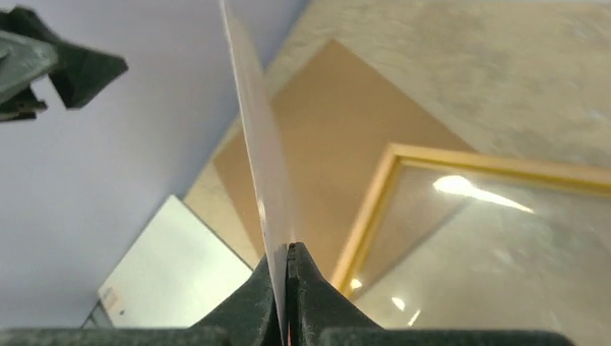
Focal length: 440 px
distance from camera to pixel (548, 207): 43.8 cm.
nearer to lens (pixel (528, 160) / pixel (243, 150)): Pixel (528, 160).
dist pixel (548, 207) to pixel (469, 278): 10.3 cm.
